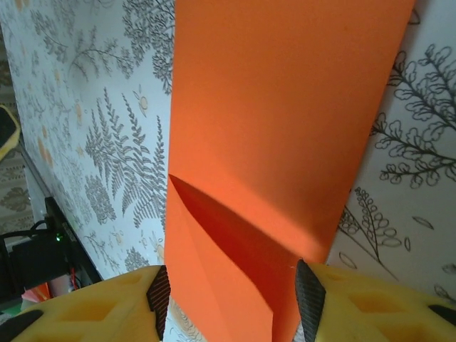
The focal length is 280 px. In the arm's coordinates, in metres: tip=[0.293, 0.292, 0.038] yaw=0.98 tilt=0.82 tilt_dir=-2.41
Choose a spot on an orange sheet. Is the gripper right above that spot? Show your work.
Orange sheet: at (279, 82)
Where the gripper would land: (279, 248)
Error right in the picture ≈ -0.001 m
Error up in the picture ≈ 0.063 m
Picture right, in the arm's axes = (cos(yaw), sin(yaw)) = (cos(0.98), sin(0.98)) = (0.557, 0.830)
Picture up, in the arm's axes = (-sin(yaw), cos(yaw)) = (-0.830, 0.557)
Move = error right × picture right + error up × picture up = -0.001 × (0.557, 0.830) + 0.063 × (-0.830, 0.557) = (-0.053, 0.034) m
Target = tip + move = (0.293, 0.292) + (-0.053, 0.034) = (0.240, 0.326) m
Distance to move = √((-0.053)² + 0.034²) = 0.063 m
Lined up (within 0.02 m)? 0.063 ≥ 0.02, so no
